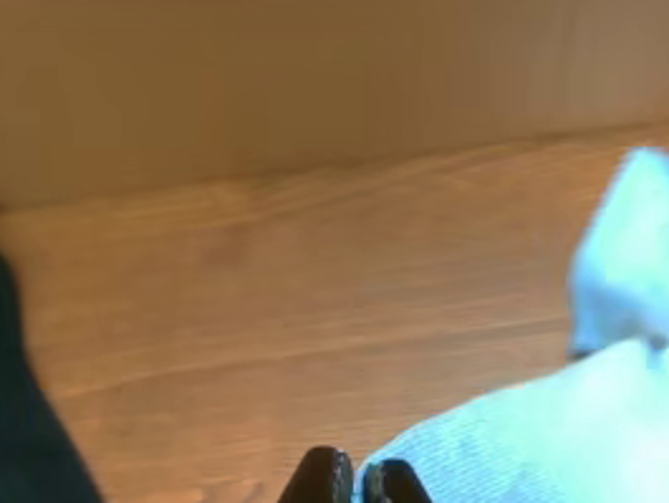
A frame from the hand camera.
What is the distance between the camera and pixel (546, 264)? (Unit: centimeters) 62.7 cm.
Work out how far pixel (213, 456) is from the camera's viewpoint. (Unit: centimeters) 59.1 cm.
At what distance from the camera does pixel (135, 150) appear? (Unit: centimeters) 64.3 cm.
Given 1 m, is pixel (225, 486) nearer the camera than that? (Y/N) Y.
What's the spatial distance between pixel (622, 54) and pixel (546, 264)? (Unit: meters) 0.166 m.
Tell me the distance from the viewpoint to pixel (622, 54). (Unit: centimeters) 58.1 cm.
